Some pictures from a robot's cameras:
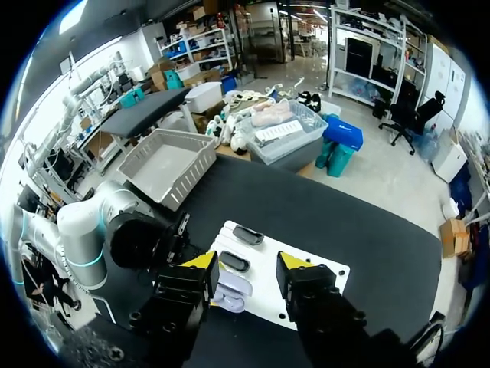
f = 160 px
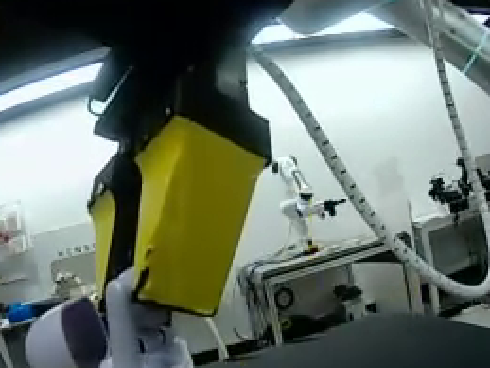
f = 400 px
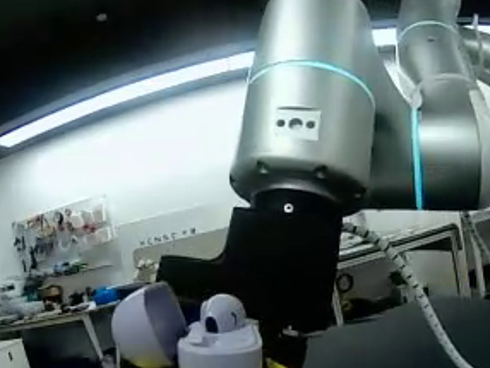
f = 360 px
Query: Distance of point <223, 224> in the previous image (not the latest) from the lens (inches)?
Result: It's 3.3 inches away.
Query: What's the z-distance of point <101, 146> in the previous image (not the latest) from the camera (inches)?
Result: Its depth is about 124.6 inches.
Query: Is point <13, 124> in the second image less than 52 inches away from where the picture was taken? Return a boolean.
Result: False
